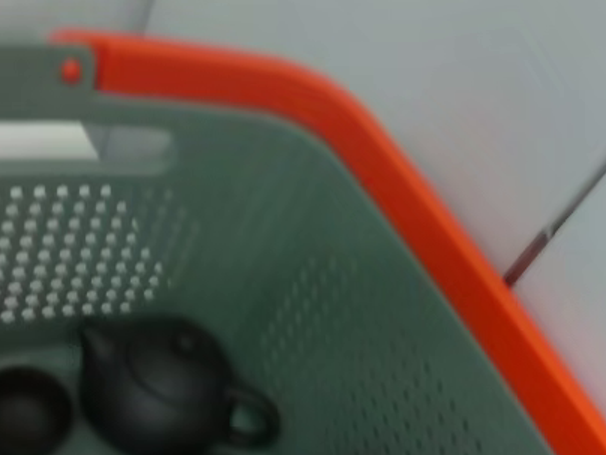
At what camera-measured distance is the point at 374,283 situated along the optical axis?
1.332 ft

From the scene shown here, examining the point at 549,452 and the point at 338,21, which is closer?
the point at 549,452

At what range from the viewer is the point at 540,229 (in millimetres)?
367

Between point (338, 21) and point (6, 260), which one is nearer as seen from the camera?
point (6, 260)

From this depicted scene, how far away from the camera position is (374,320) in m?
0.410

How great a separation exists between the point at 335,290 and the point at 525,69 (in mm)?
133

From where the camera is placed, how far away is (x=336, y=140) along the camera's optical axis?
0.409m

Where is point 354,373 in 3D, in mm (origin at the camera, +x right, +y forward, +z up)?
(24, 425, -69)

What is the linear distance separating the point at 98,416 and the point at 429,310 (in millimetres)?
172

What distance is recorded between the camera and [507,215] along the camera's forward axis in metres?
0.383

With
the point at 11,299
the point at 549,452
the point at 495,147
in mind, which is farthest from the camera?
the point at 11,299

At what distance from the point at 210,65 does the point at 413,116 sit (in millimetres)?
102

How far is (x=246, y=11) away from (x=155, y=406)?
258 millimetres

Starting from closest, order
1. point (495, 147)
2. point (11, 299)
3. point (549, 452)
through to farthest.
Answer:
point (549, 452) < point (495, 147) < point (11, 299)

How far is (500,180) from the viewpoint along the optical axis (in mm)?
386

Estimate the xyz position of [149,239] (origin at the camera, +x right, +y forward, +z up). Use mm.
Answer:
(-75, 446, -6)

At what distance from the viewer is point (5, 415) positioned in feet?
1.403

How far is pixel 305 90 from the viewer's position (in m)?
0.407

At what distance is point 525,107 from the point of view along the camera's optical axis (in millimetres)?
374

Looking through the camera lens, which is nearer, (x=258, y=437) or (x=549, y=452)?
(x=549, y=452)

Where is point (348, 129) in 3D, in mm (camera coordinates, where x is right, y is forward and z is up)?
(20, 404, 43)

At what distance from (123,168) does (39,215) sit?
4.2cm

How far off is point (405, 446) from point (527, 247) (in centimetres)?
10.6
